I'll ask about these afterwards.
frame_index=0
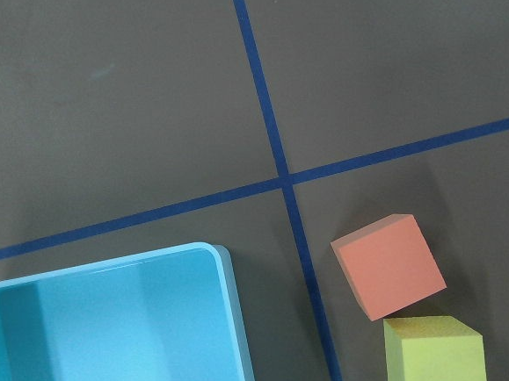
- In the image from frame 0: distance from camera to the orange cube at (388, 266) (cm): 30
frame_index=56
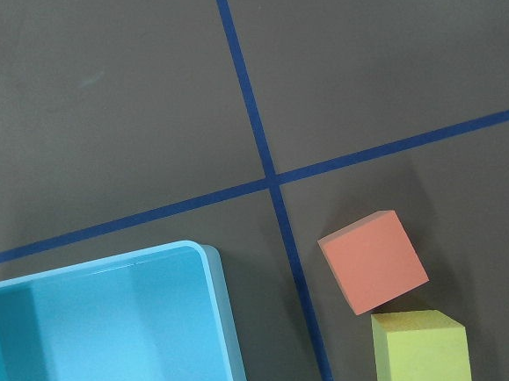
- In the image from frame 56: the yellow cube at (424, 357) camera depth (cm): 30
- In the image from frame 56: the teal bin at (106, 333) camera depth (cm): 38
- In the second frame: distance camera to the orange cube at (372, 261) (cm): 31
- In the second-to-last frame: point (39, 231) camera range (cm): 38
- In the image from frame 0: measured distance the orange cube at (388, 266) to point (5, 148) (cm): 36
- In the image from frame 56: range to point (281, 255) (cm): 37
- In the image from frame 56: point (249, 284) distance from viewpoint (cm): 37
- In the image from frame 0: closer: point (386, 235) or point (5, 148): point (386, 235)
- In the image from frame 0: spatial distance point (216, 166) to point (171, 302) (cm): 13
